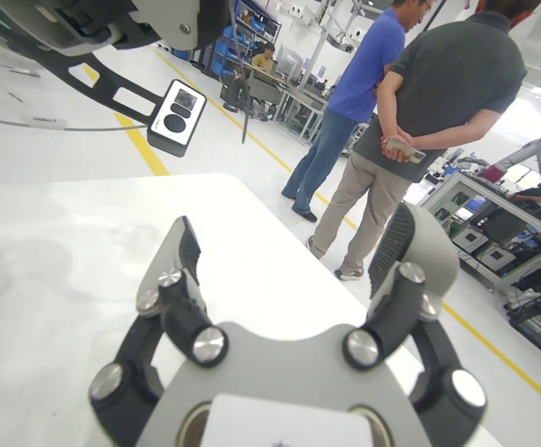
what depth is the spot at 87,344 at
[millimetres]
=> Measured from the camera, the spot at 87,344 is 242 millimetres away.
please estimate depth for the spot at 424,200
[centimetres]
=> The spot at 424,200 sits 258.7 centimetres from the camera.
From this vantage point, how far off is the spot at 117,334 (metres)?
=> From the viewpoint of this photo, the spot at 117,334 is 0.256 metres away.
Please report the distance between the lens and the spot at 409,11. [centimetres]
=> Looking through the camera, the spot at 409,11 is about 92.9 centimetres away.
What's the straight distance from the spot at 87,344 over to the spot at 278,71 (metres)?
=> The distance of the spot at 87,344 from the spot at 278,71 is about 4.502 metres.
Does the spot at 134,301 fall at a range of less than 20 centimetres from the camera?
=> No
